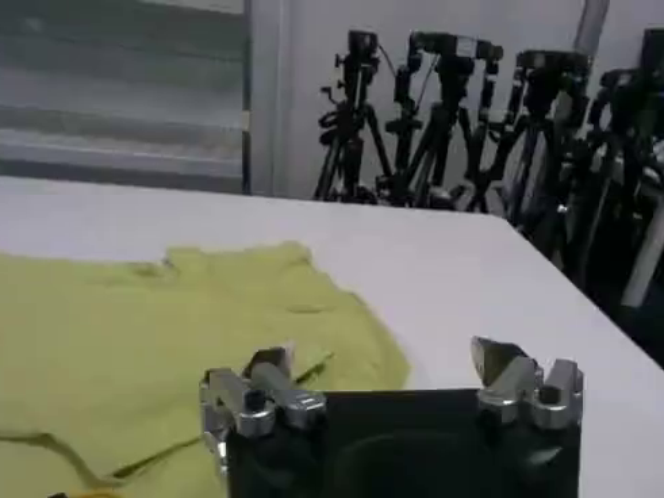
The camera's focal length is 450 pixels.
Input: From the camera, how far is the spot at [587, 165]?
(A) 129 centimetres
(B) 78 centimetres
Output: A
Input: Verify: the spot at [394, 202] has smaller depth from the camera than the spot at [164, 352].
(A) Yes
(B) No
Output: B
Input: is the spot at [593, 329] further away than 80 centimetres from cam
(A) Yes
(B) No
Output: B
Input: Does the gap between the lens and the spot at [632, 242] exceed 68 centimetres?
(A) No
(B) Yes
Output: B
